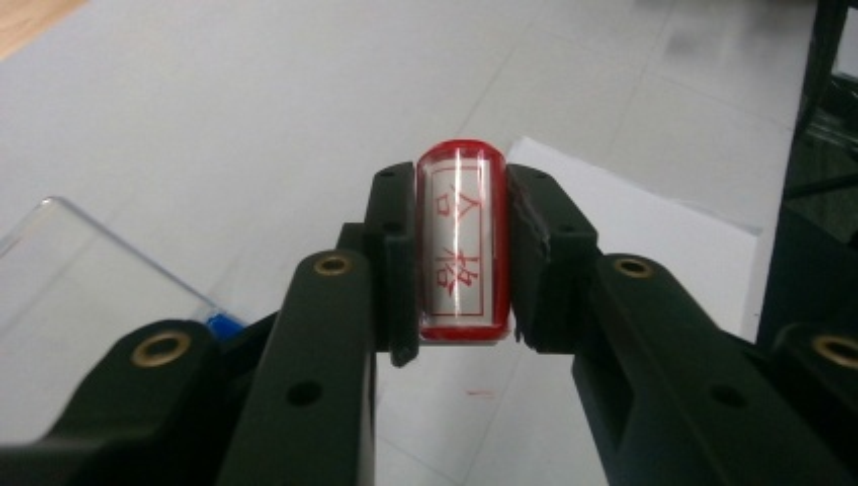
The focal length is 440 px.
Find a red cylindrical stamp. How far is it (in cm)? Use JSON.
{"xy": [462, 250], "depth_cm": 10.1}
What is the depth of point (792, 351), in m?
0.063
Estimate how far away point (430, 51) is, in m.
0.318
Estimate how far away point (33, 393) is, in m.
0.205
